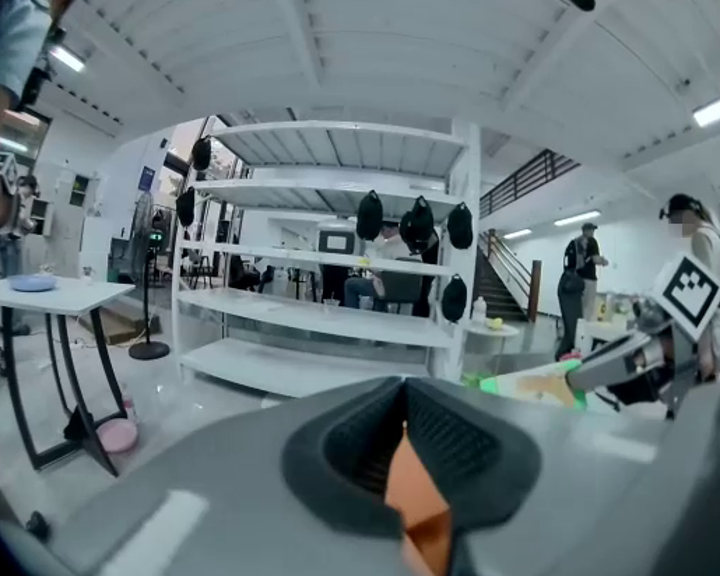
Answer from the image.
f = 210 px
Give me the range from the camera to the spot at (x=365, y=92).
approximately 155 centimetres
Need the farther of the spot at (x=474, y=141) and the spot at (x=589, y=210) from the camera.
the spot at (x=589, y=210)
Tell me which of the spot at (x=404, y=162) and the spot at (x=435, y=269) is more distant from the lens.
the spot at (x=404, y=162)
how far away is the spot at (x=287, y=88) from the camera in this shot
approximately 164 centimetres
From the spot at (x=404, y=162), how far is the spot at (x=234, y=147)?
approximately 144 centimetres
Can you tell how far the spot at (x=234, y=147) is from the camera?
approximately 147 centimetres
